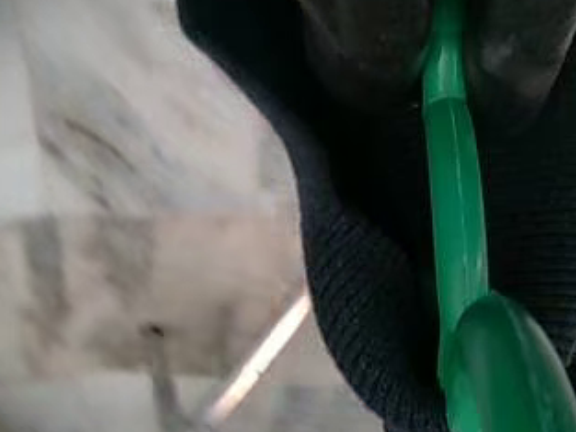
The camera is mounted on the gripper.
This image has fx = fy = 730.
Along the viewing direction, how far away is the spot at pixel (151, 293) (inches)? Depth: 45.3 in.
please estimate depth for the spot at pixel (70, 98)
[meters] Approximately 1.004 m.
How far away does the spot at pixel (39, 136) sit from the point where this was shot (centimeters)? It's about 105.1 cm away.
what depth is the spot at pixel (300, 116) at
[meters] The depth is 0.097 m.
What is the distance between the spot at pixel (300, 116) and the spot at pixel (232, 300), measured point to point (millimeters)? roughly 1028 mm
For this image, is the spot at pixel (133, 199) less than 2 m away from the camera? yes
